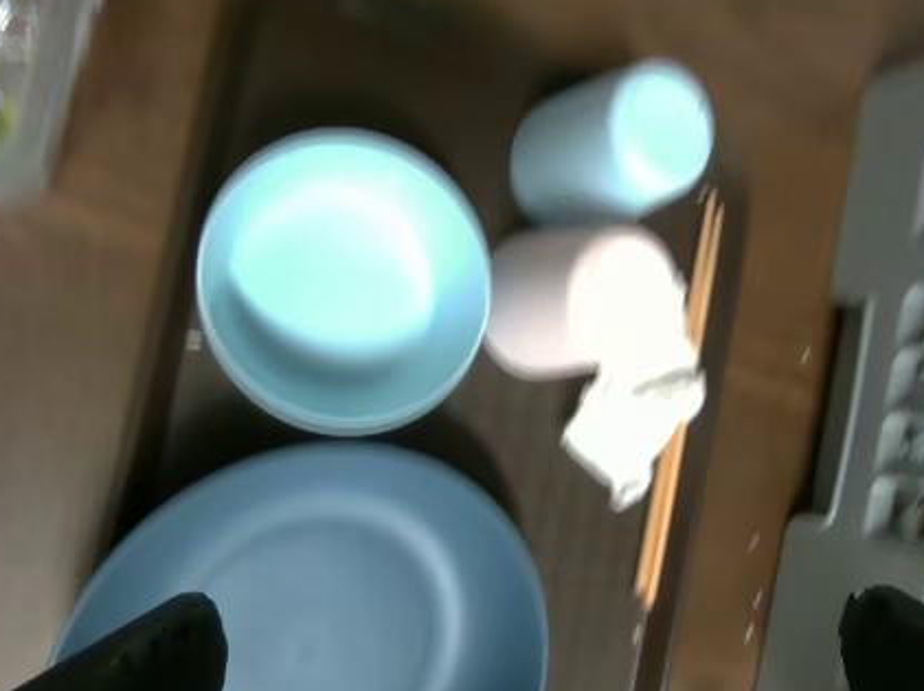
the light-blue bowl at pixel column 343, row 277 how wide
(A) 26 mm (B) 56 mm (C) 118 mm (D) 12 mm
Answer: C
